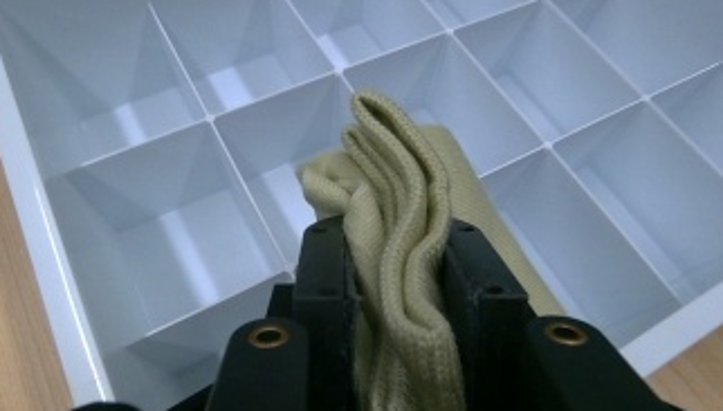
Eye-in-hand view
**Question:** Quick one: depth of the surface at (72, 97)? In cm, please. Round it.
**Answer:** 24 centimeters

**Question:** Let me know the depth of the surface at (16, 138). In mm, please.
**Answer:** 156 millimeters

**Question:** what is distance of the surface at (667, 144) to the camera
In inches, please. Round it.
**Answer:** 9 inches

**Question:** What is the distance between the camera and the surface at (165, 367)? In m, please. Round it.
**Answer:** 0.18 meters

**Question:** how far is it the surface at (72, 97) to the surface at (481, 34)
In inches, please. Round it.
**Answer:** 8 inches

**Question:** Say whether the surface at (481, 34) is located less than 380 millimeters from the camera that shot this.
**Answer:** yes

